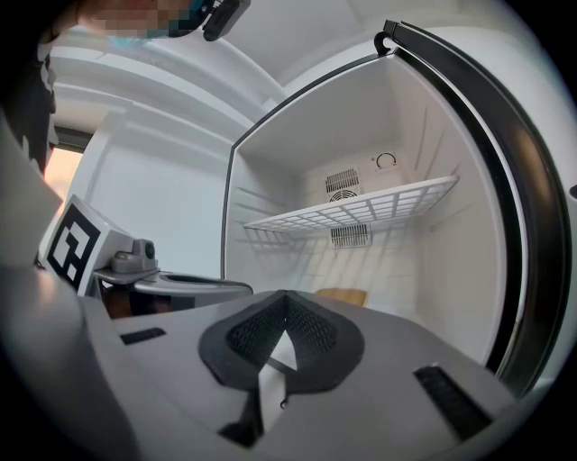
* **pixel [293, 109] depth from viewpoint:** 21 centimetres.
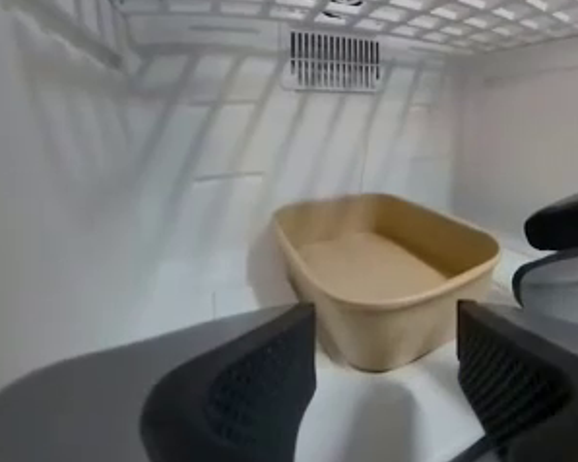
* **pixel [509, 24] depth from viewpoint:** 14 centimetres.
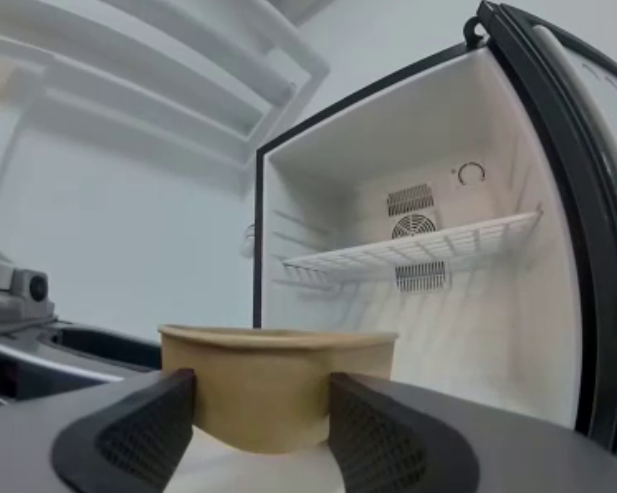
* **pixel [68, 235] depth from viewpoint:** 52 centimetres.
